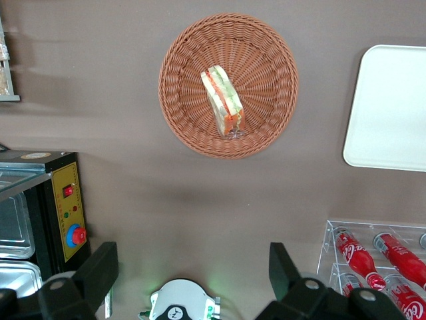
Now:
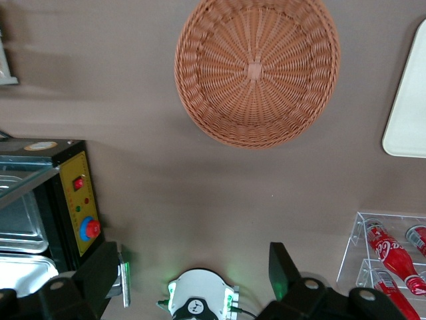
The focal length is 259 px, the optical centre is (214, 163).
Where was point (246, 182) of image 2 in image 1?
[224, 191]
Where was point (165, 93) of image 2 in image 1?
[150, 110]
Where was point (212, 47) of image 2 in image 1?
[191, 71]
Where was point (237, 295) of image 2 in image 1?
[218, 306]
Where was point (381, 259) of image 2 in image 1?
[347, 261]
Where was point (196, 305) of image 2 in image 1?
[176, 312]
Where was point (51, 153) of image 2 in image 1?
[45, 160]
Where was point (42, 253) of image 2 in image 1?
[28, 259]
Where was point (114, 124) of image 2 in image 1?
[104, 137]
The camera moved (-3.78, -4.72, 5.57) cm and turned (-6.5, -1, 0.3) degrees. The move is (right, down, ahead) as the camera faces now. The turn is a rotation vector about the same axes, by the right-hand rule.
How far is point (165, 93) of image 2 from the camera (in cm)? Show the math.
Match in image 1: (150, 110)
Lens distortion: small
Corrected for the turn = (150, 110) rotated by (6.5, 1, -0.3) degrees = (153, 79)
Disparity in y = 79 - 93 = -14 px
Pixels from centre = 79 - 163 = -84 px
Depth = (focal length * move down - pixels from centre * move ahead) / disparity = (259 * (-4.72) - (-84) * 5.57) / (-14) = (-1222.48 - (-467.88)) / (-14) = -754.6 / (-14) = 53.9 cm
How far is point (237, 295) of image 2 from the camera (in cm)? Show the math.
Match in image 1: (218, 306)
Lens distortion: small
Corrected for the turn = (218, 306) rotated by (6.5, 1, -0.3) degrees = (223, 270)
Disparity in y = 270 - 295 = -25 px
Pixels from centre = 270 - 163 = 107 px
Depth = (focal length * move down - pixels from centre * move ahead) / disparity = (259 * (-4.72) - 107 * 5.57) / (-25) = (-1222.48 - 595.99) / (-25) = -1818.47 / (-25) = 72.7 cm
